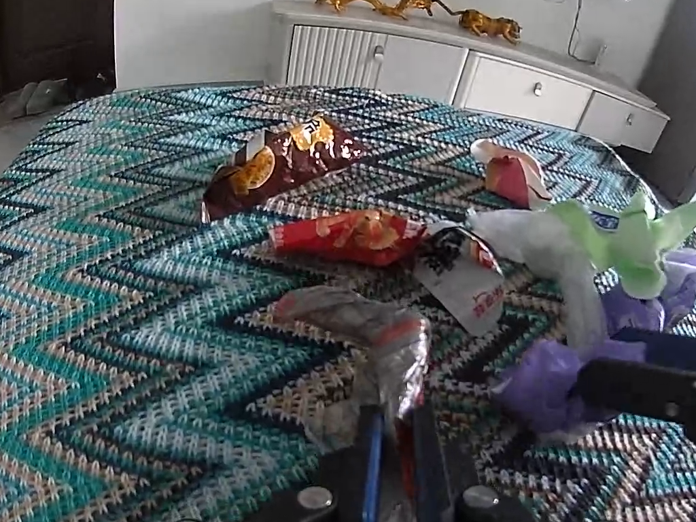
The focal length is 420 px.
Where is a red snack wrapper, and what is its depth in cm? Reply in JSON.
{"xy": [370, 237], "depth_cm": 17.4}
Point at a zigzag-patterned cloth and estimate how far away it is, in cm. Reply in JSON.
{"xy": [95, 378], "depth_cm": 12.4}
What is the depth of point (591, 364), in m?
0.128
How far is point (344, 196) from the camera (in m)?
0.227
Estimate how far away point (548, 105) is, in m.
1.373
